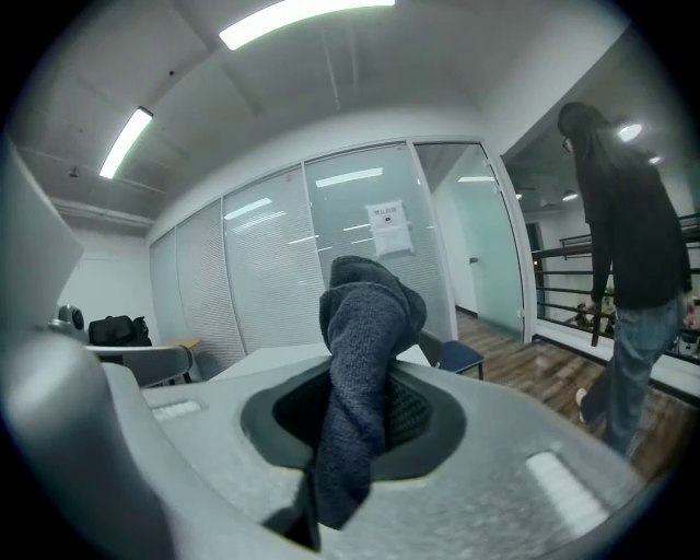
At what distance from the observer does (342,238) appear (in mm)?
1527

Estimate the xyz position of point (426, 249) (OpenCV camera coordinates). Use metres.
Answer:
(0.688, -0.255, 1.467)

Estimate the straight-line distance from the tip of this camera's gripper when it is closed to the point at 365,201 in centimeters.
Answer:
160.2

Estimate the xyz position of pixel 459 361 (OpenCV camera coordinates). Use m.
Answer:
(0.679, 0.534, 0.875)

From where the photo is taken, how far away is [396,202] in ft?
4.845

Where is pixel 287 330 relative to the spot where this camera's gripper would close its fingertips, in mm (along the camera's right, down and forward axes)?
(-660, 496, 1476)

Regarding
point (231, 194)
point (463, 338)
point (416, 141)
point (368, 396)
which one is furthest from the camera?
point (463, 338)

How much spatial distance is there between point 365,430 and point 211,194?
2763 mm

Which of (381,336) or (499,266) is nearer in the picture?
(381,336)

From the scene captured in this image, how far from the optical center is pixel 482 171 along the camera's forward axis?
4.990 ft

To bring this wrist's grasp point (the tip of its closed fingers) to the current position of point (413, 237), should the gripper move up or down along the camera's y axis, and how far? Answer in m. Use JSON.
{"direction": "up", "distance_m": 0.420}

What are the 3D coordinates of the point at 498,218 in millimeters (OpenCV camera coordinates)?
(1752, -710, 1552)

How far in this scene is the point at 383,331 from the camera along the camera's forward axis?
0.090 meters

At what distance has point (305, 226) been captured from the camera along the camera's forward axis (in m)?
1.558

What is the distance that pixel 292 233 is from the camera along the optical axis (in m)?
1.572

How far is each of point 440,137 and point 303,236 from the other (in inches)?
74.14

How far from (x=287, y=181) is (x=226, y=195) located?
86.7 centimetres

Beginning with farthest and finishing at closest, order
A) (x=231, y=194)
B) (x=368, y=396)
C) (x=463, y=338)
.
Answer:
(x=463, y=338) → (x=231, y=194) → (x=368, y=396)

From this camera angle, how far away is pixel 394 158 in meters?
1.468

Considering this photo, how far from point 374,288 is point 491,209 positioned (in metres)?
2.417

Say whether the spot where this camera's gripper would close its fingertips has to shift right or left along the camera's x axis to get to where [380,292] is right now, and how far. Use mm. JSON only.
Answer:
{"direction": "right", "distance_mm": 24}

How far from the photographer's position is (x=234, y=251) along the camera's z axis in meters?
1.645

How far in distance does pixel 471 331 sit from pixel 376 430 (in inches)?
117.29

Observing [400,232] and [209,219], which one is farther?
[209,219]

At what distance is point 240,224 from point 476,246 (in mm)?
3096

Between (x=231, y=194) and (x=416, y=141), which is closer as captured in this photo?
(x=416, y=141)

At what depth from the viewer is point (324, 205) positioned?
1.541 m
